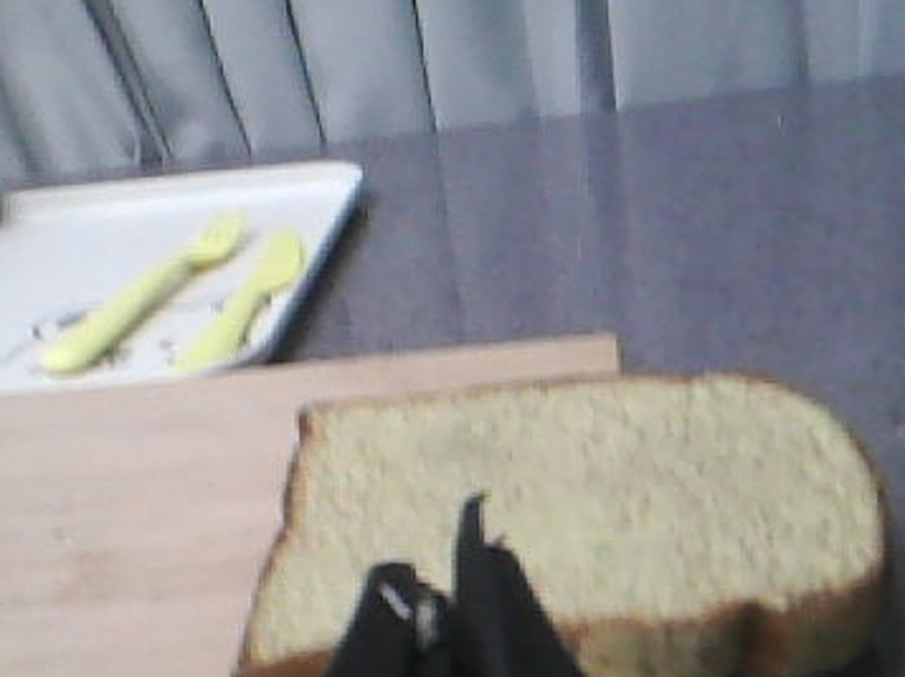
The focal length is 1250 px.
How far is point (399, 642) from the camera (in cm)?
9.4
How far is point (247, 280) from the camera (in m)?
0.552
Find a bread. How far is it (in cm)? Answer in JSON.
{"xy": [688, 518], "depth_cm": 27.8}
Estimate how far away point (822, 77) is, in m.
0.755
